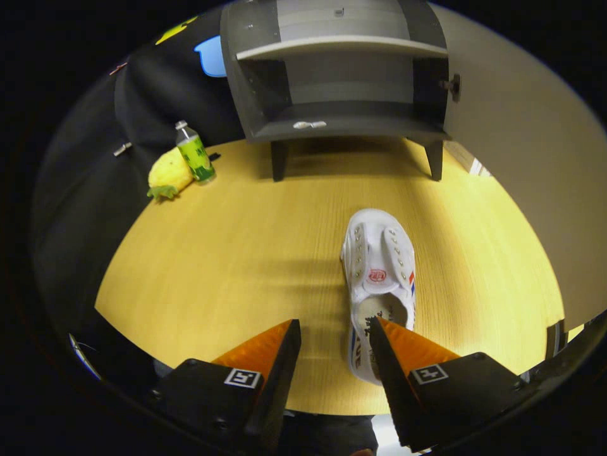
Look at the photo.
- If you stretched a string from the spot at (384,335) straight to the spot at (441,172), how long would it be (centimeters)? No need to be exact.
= 37
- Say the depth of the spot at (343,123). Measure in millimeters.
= 295
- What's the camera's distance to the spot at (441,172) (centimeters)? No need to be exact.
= 33
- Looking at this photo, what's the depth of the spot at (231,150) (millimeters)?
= 635
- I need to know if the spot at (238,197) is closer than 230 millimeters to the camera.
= no
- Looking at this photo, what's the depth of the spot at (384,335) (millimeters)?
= 107
